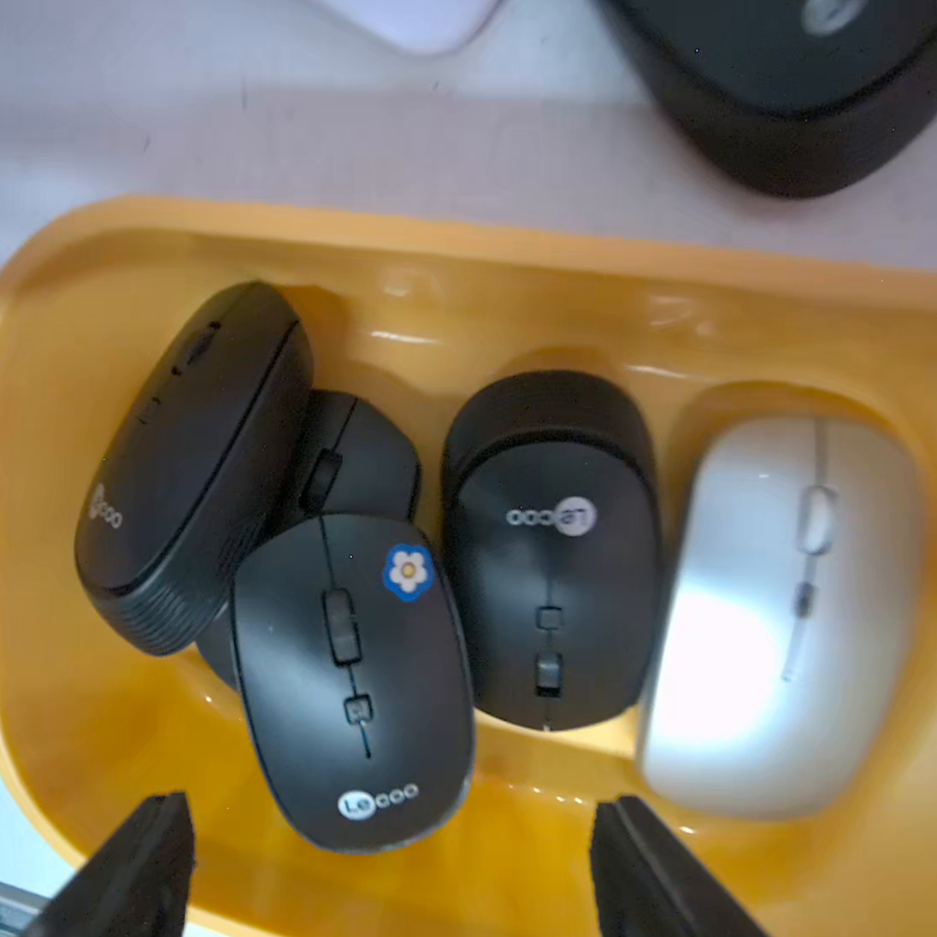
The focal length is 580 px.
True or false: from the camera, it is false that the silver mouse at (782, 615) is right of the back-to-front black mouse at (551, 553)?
false
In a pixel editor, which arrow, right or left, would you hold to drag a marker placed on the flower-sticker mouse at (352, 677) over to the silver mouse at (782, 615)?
right
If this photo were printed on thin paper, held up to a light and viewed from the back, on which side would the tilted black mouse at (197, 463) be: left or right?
right
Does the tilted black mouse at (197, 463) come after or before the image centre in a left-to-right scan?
before
